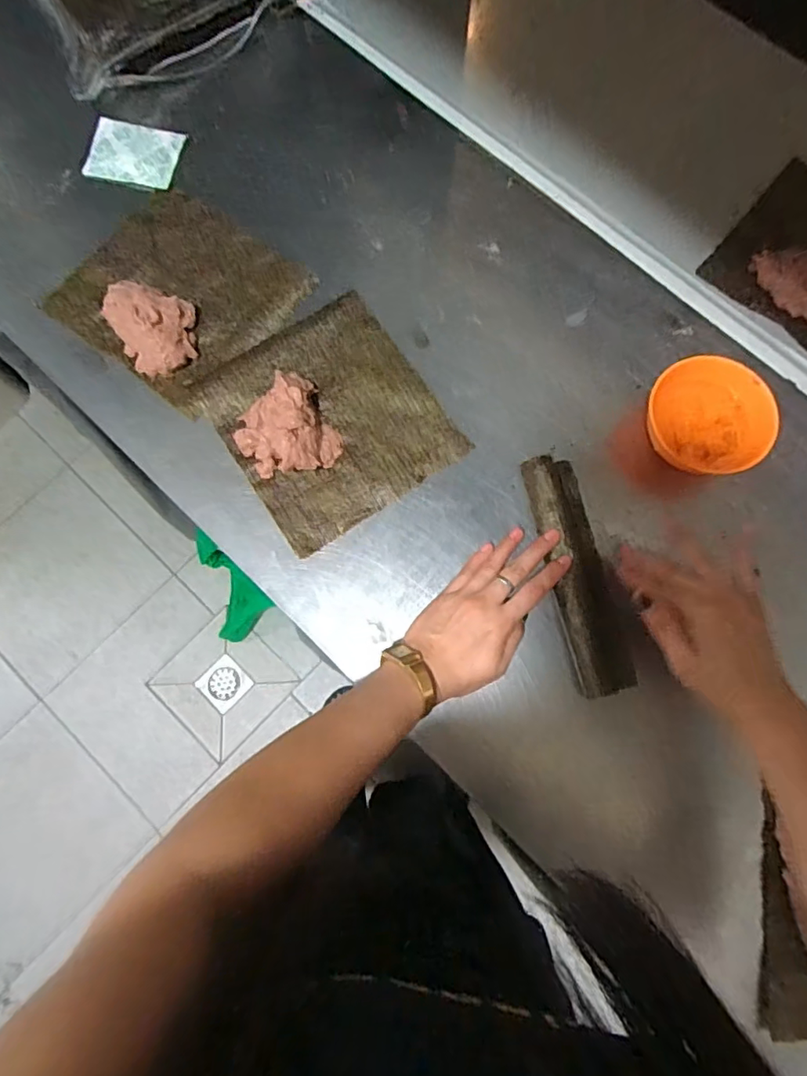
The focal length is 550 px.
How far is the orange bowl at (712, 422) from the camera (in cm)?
48.8
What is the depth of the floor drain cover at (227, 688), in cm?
126.0
